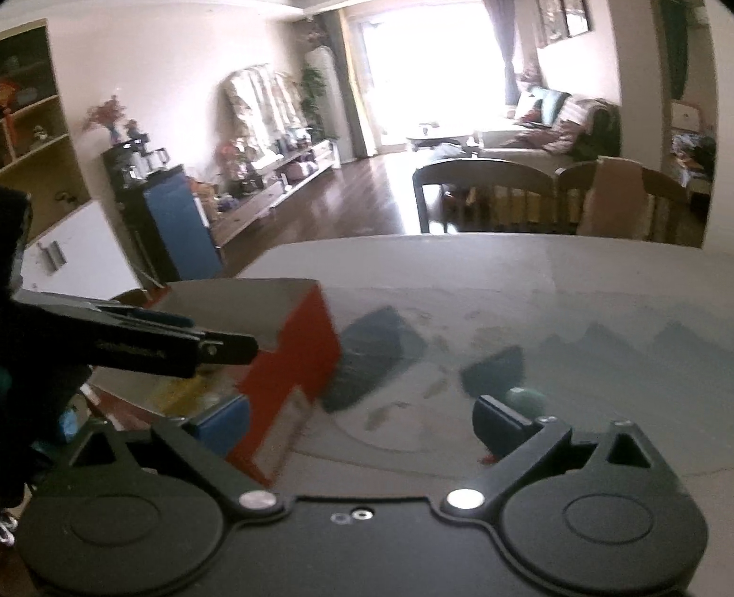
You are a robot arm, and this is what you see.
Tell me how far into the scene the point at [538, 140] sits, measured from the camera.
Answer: 1.745m
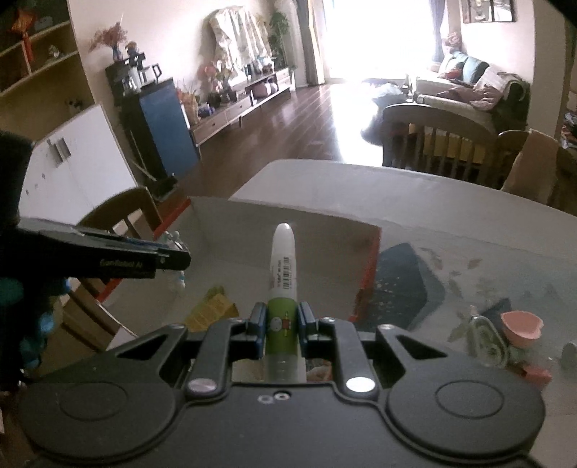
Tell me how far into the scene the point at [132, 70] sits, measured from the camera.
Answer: 1.640m
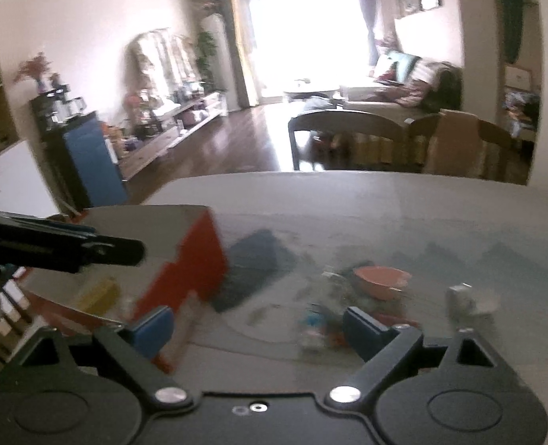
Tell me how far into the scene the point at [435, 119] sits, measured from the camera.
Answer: 0.925m
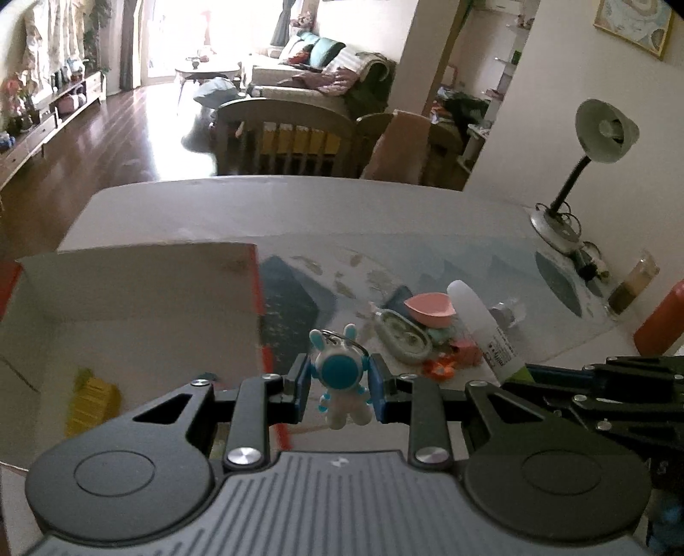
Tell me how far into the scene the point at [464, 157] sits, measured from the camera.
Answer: 3.067m
